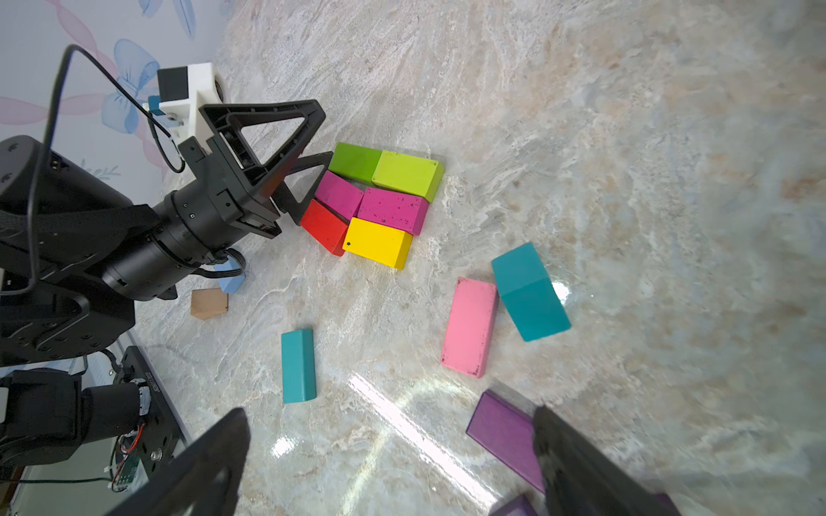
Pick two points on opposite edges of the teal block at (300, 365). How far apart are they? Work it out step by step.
Actual span ≈ 3.1 cm
Edges: (282, 367), (314, 365)
Span in the image = √((314 − 282)² + (367 − 365)²) = 32 px
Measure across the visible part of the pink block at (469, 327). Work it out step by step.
Actual span ≈ 3.0 cm
Edges: (447, 323), (491, 332)
Span in the image = √((491 − 447)² + (332 − 323)²) = 45 px
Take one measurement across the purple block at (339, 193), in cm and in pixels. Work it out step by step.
Actual span ≈ 3.0 cm
Edges: (330, 209), (347, 181)
Span in the image = √((347 − 330)² + (209 − 181)²) = 33 px
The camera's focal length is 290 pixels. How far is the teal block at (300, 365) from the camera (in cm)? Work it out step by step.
Distance = focal length × actual span / span in the image = 290 × 3.1 / 32 = 28.1 cm
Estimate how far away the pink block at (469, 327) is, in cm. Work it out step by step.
Distance = focal length × actual span / span in the image = 290 × 3.0 / 45 = 19.3 cm
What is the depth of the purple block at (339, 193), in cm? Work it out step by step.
Distance = focal length × actual span / span in the image = 290 × 3.0 / 33 = 26.4 cm
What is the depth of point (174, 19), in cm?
50.9
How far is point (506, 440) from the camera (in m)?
0.18
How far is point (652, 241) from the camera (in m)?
0.17
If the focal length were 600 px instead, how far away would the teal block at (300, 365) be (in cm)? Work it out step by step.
Distance = focal length × actual span / span in the image = 600 × 3.1 / 32 = 58.1 cm
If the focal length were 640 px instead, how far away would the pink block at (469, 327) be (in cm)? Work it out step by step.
Distance = focal length × actual span / span in the image = 640 × 3.0 / 45 = 42.7 cm
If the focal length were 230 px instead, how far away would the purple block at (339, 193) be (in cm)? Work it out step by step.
Distance = focal length × actual span / span in the image = 230 × 3.0 / 33 = 20.9 cm
